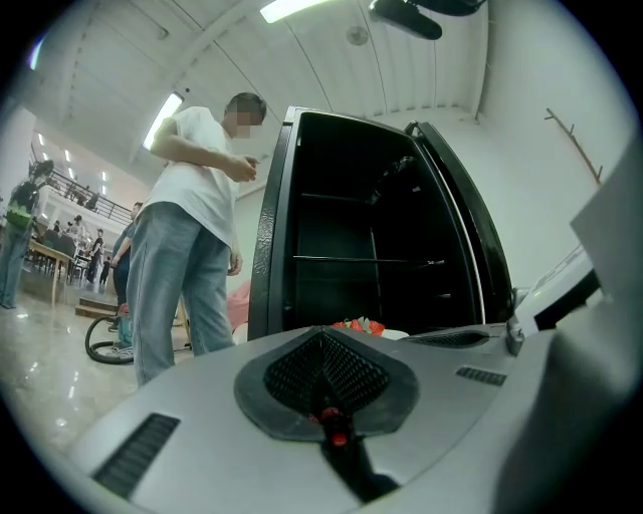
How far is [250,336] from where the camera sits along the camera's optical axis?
0.13 m

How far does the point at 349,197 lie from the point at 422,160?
0.30 meters

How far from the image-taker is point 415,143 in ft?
1.07

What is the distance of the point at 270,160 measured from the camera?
7.156 feet

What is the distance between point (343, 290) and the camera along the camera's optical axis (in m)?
0.47

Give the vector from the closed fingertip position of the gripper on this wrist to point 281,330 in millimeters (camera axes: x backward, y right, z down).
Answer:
(-26, -45, 22)

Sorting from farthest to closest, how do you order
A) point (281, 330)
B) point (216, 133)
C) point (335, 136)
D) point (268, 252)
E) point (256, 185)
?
point (256, 185)
point (216, 133)
point (335, 136)
point (268, 252)
point (281, 330)

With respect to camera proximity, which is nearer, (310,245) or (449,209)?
(449,209)

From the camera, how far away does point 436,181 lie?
0.28 meters

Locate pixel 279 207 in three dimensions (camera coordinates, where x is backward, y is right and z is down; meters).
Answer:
(-0.180, -0.050, -0.056)

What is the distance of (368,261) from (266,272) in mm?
176

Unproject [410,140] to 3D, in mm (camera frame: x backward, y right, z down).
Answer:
(-333, 253, -318)

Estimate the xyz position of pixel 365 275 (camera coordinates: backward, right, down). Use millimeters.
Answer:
(-494, 150, 76)

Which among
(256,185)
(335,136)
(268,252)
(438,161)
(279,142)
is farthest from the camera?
(256,185)

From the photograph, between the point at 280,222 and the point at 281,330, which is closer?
the point at 281,330

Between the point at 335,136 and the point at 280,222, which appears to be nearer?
the point at 280,222

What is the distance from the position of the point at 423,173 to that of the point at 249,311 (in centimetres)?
44.9

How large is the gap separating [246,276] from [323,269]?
1.86 meters

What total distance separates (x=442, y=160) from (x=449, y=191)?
0.265 ft

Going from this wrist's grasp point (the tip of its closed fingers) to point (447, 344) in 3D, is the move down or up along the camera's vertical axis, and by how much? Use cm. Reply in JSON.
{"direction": "down", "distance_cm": 3.8}

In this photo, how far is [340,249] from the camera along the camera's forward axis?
511mm

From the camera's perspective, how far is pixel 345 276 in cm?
48.1

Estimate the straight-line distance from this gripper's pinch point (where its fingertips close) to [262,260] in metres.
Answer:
0.09

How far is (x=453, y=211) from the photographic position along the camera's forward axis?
0.806 feet

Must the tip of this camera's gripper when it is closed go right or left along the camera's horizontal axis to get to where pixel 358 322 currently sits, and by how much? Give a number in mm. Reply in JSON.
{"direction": "right", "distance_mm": 49}

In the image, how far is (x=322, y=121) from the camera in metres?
0.31

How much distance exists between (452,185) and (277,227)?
35.4 centimetres
